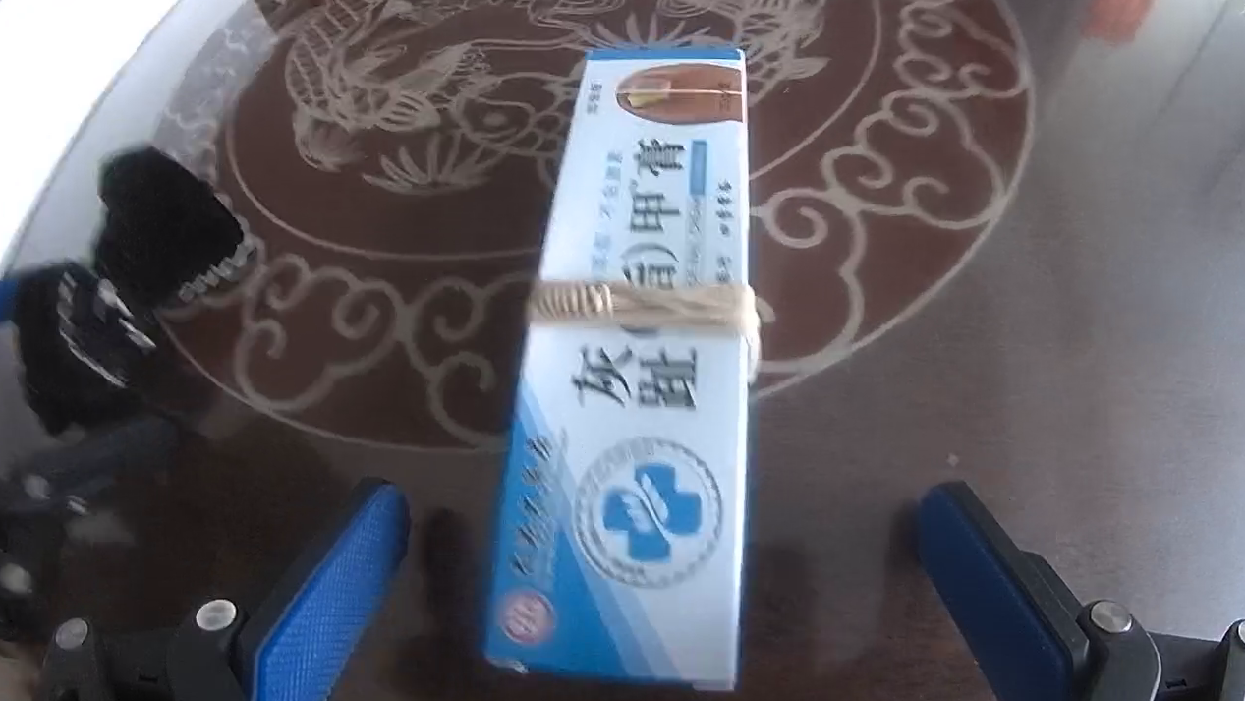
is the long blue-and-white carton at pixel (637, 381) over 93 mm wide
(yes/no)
No.
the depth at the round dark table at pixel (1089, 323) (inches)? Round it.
About 5 in.
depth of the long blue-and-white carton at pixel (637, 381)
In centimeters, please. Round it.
About 10 cm.
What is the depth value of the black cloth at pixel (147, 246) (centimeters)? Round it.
About 13 cm.
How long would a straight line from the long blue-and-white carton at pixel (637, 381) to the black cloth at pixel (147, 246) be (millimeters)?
About 153 mm.
